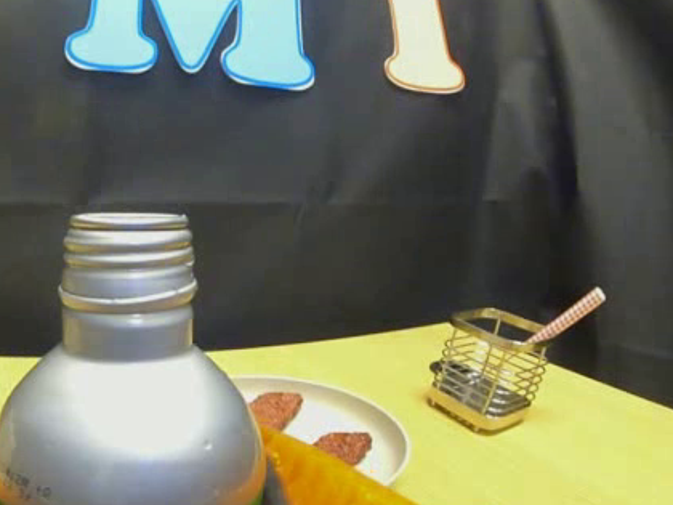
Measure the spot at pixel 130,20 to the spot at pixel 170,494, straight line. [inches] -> 21.4 inches
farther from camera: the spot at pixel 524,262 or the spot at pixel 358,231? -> The spot at pixel 524,262
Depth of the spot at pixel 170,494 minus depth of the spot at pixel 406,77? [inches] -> -25.6 inches
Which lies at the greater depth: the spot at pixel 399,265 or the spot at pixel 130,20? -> The spot at pixel 399,265
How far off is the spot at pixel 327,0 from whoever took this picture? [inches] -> 25.0 inches
